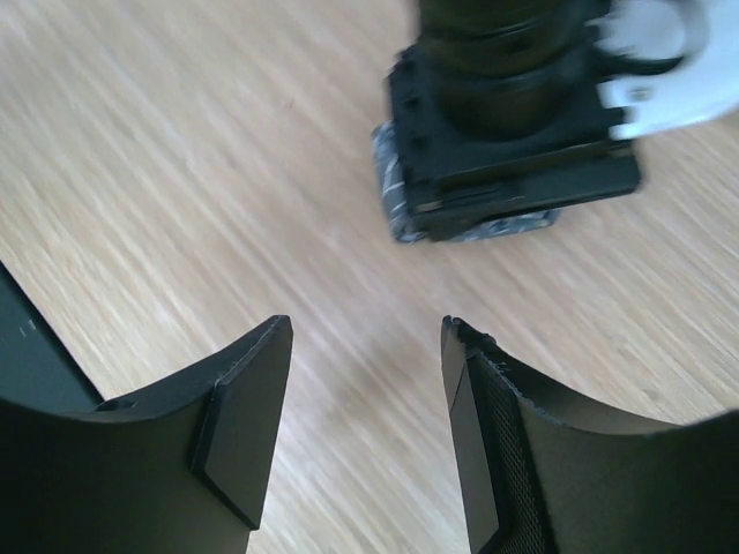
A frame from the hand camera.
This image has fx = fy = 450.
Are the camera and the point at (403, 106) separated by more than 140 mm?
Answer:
yes
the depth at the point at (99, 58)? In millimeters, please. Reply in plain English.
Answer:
Judging by eye, the point at (99, 58) is 317 mm from the camera.
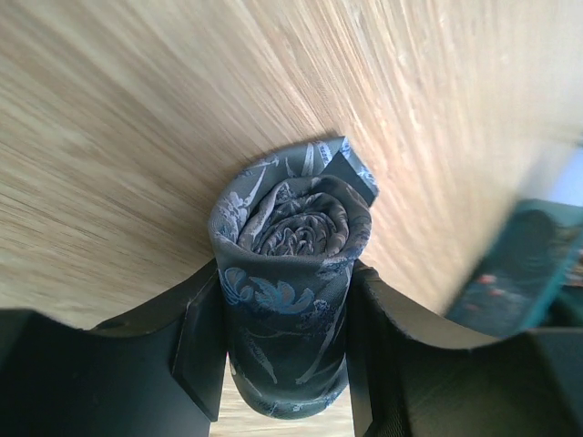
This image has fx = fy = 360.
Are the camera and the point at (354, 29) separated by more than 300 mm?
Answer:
no
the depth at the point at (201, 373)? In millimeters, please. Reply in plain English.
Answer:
Judging by eye, the point at (201, 373) is 90 mm from the camera.
